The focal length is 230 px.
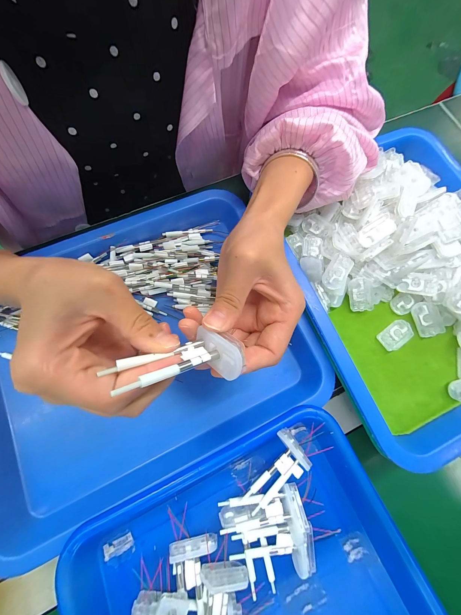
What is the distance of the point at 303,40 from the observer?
0.18 metres

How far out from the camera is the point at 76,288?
12.1 cm

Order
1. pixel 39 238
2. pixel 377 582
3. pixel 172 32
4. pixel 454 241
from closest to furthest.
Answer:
1. pixel 172 32
2. pixel 377 582
3. pixel 454 241
4. pixel 39 238

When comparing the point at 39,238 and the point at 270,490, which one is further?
the point at 39,238

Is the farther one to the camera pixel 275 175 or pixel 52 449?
pixel 52 449

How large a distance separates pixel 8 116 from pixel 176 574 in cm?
34.9

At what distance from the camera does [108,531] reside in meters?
0.20

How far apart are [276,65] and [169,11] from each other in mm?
87

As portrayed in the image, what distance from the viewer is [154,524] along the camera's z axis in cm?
20.1

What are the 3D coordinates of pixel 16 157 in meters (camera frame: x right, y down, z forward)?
(-0.164, -0.115, 0.177)

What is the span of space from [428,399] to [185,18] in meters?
0.39

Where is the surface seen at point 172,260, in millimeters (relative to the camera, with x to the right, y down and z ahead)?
(-68, -55, 270)

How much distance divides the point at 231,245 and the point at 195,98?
0.485 feet

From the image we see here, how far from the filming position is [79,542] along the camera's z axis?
0.18 m

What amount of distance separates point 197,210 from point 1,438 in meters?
0.30

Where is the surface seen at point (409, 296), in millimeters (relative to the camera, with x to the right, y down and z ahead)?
(201, -12, 260)

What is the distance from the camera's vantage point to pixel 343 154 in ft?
0.66

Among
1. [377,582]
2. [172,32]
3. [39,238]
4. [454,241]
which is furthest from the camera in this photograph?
[39,238]

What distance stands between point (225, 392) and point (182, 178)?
0.26m

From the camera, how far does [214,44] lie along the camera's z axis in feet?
0.56

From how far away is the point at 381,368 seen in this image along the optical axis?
0.24m

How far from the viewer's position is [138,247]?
26.7 cm

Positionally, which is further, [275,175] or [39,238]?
[39,238]
